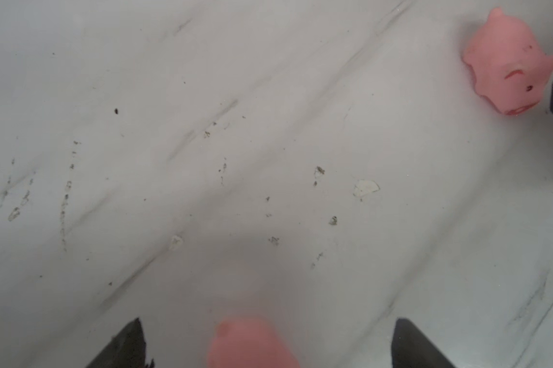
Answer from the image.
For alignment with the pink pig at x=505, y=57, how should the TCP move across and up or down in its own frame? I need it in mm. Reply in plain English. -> The in-plane displacement from the gripper axis to the pink pig at x=505, y=57 amounts to 112 mm right and 57 mm up.
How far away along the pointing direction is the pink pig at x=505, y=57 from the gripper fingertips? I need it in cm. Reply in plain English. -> To be level with the pink pig at x=505, y=57, the gripper must still advance 9.6 cm.
